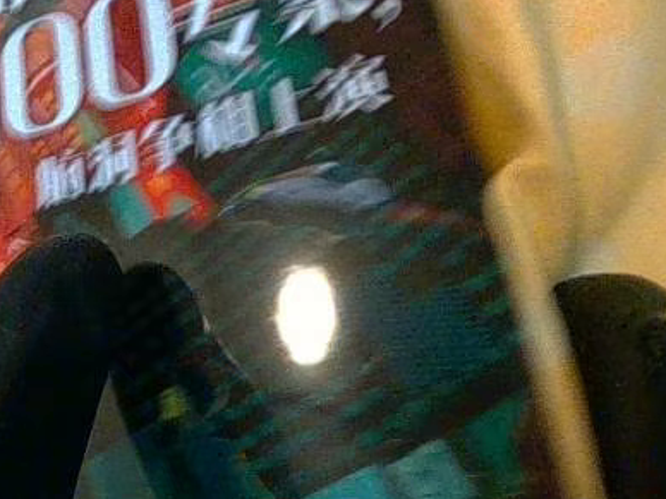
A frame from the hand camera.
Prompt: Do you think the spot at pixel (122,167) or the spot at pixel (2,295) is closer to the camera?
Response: The spot at pixel (2,295)

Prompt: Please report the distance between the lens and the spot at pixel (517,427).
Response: About 8.8cm

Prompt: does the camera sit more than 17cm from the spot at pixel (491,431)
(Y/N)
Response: N

